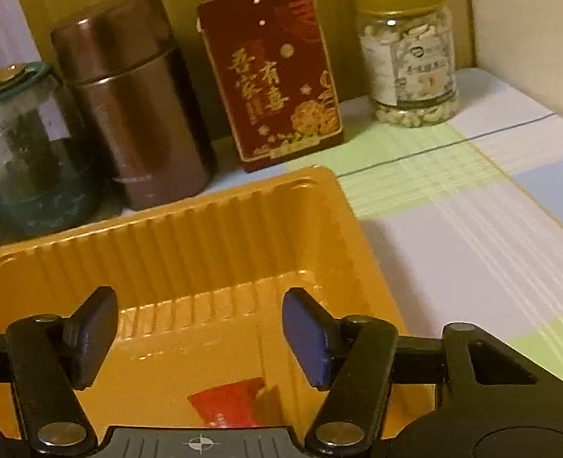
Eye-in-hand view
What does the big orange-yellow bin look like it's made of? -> Molded plastic
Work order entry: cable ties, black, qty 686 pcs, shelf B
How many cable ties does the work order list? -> It lists 686 pcs of cable ties.
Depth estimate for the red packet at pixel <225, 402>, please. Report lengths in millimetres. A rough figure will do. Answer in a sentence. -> The camera sees the red packet at pixel <225, 402> at a depth of 235 millimetres.
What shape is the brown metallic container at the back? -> It's a tall cylinder.
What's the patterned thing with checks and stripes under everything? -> A plaid tablecloth
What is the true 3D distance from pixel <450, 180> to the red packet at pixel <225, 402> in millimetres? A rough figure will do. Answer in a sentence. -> The distance from pixel <450, 180> to the red packet at pixel <225, 402> is 264 millimetres.
